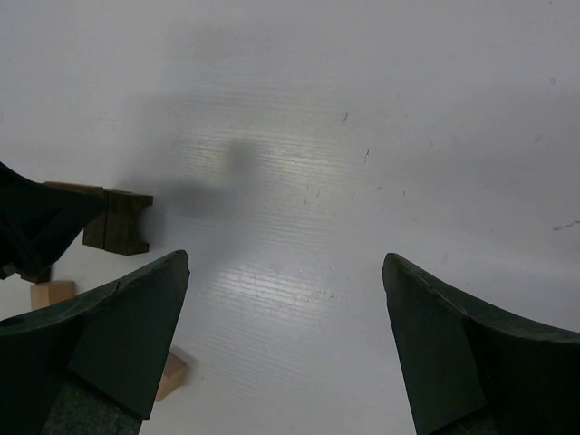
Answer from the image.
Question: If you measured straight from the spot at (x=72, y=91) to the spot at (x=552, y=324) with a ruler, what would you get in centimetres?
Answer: 50.6 cm

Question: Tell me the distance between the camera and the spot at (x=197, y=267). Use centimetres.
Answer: 34.9 cm

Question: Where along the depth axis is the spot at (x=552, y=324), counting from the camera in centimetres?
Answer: 25.0 cm

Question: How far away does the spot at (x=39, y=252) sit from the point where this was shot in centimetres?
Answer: 24.6 cm

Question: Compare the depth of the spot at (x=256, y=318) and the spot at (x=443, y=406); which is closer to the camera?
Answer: The spot at (x=443, y=406)

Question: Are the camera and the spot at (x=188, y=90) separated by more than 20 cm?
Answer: Yep

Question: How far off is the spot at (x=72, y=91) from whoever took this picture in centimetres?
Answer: 39.6 cm

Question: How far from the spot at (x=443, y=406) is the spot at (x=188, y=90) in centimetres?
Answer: 34.0 cm

